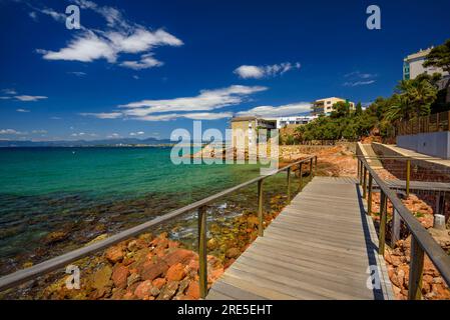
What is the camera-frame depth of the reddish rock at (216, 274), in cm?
492.6
